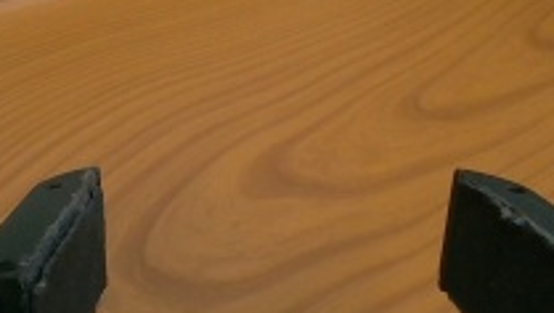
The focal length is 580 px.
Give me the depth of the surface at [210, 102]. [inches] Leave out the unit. 7.9
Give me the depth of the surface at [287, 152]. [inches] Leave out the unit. 7.7
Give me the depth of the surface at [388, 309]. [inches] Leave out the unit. 6.5
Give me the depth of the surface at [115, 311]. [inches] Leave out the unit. 5.6
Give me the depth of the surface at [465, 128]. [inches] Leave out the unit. 9.0
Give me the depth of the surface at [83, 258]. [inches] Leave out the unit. 3.2
